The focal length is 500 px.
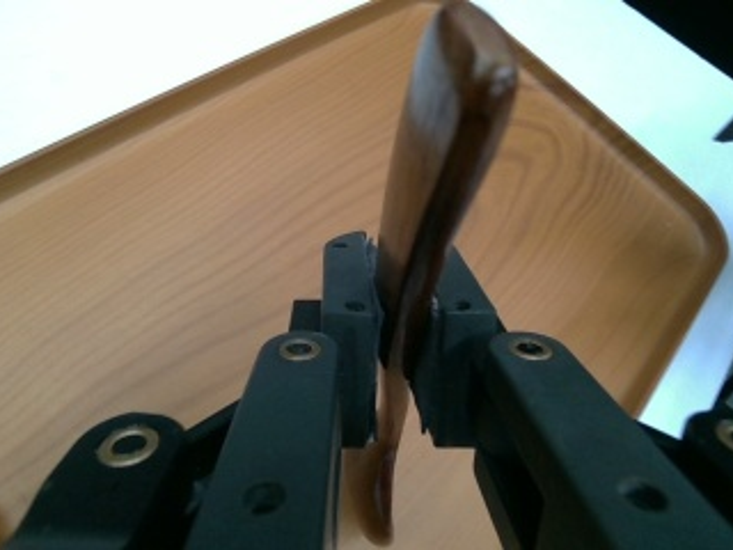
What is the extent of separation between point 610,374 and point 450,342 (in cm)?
20.7

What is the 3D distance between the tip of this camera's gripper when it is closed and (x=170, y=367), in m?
0.123

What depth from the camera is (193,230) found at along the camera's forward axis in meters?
0.223

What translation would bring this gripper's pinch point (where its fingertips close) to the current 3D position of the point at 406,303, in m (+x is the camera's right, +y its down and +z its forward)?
(0.000, 0.003, -0.029)

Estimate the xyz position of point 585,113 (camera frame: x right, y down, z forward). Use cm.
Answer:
(14.8, -10.9, 33.9)

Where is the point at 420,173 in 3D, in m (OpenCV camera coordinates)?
(0.007, -0.014, 0.069)

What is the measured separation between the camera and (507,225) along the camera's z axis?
0.914 feet

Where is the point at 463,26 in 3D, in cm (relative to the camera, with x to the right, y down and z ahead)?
(1.1, -2.9, 5.9)

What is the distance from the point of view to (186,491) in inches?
2.37

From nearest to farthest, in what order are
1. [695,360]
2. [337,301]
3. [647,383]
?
1. [337,301]
2. [647,383]
3. [695,360]

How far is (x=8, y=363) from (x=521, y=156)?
0.923 ft

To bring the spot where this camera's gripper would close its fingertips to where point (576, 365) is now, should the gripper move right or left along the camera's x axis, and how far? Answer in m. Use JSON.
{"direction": "right", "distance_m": 0.023}

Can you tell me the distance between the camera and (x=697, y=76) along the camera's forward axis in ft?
1.384

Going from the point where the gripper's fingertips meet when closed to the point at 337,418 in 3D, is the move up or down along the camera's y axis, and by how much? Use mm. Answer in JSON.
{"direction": "down", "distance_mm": 17}

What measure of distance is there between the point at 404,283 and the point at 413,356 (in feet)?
0.056

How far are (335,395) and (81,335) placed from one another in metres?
0.165

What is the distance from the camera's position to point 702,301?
0.291 metres

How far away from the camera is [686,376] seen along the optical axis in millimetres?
270

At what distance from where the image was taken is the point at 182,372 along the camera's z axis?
0.195 metres

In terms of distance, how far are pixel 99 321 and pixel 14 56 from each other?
153mm

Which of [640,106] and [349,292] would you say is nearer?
[349,292]

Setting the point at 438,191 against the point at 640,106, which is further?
the point at 640,106

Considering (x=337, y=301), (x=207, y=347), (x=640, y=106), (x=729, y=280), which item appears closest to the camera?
(x=337, y=301)

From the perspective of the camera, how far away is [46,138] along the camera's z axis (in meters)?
0.227

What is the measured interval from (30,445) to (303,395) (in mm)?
158

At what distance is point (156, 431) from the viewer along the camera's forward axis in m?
0.060

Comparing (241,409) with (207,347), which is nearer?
(241,409)
